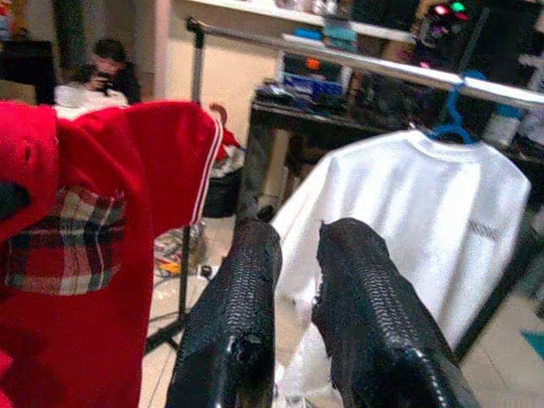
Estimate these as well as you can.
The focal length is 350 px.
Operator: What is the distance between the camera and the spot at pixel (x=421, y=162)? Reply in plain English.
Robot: Around 494 millimetres.
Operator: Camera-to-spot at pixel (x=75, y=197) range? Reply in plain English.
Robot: Somewhere near 278 millimetres.
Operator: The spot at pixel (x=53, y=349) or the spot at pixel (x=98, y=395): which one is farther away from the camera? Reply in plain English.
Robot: The spot at pixel (x=98, y=395) is the more distant one.
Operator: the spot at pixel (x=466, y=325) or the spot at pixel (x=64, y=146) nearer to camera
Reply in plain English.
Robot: It looks like the spot at pixel (x=64, y=146) is nearer.
